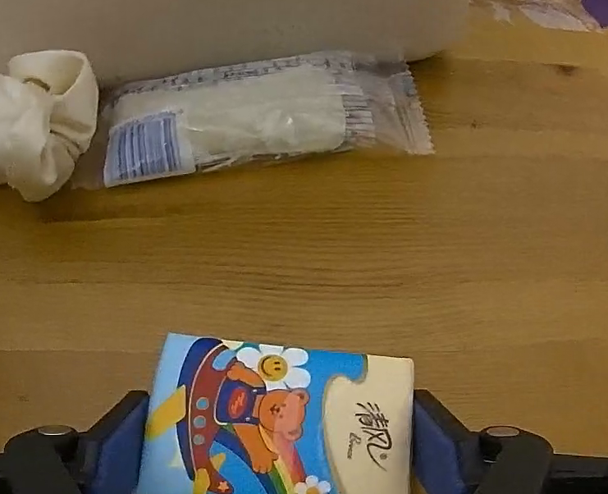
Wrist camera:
Query: Depth to the point at (212,384), please. Measure in meters. Answer in a sentence.
Result: The camera is 0.128 metres from the point at (212,384).
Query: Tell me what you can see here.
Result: I see a blue and cream pack with a cartoon bear and a smiling daisy between my gripper's fingers, with a clear plastic-wrapped white item and a bunched cream fabric piece further back on a wooden surface.
Query: The point at (606,212) is less than 0.4 metres from camera, true? (Y/N)
Result: Y.
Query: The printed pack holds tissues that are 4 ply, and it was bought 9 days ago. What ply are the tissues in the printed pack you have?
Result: 4 ply
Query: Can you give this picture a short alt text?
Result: A gripper holds a colourful pack with a cartoon bear on it, above a wooden surface.
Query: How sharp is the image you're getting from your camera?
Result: It's a little soft and grainy, but the main things are still easy to make out.
Query: The point at (605,324) — depth? Measure in meters. Answer in a sentence.
Result: It's 0.185 metres away.
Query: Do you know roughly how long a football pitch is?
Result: About 105 metres
